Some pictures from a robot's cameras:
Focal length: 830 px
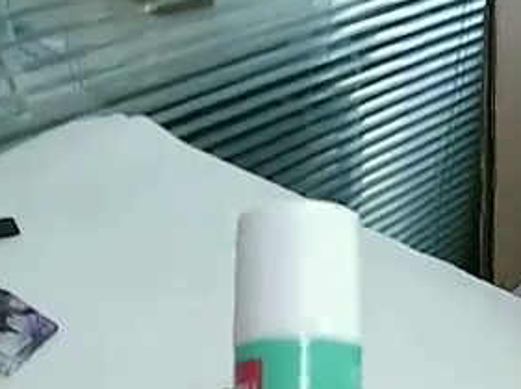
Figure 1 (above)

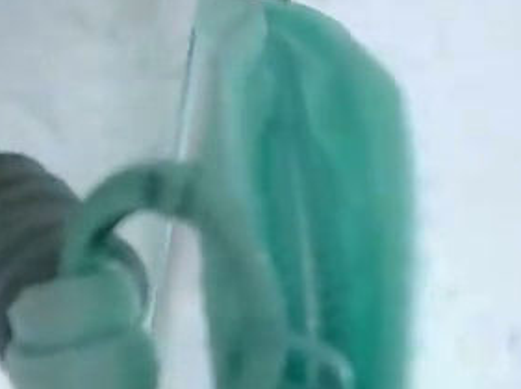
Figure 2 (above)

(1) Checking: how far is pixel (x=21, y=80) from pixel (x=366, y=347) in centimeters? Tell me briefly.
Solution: Around 18.9cm.
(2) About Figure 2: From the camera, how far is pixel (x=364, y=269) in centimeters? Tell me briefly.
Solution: Somewhere near 10.4cm.
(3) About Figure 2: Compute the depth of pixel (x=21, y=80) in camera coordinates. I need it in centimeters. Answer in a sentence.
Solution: It's roughly 26.2cm from the lens.
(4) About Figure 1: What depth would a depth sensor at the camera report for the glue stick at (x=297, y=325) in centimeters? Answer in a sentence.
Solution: That's 14.2cm.
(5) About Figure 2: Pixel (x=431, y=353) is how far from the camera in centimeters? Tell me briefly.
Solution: Roughly 40.3cm from the viewpoint.
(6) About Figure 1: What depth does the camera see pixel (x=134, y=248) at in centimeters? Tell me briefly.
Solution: 60.5cm.
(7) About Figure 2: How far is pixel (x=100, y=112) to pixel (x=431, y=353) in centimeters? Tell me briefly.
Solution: Roughly 21.1cm.
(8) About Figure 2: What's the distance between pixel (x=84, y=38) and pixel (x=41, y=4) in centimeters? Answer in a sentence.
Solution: They're about 1.6cm apart.
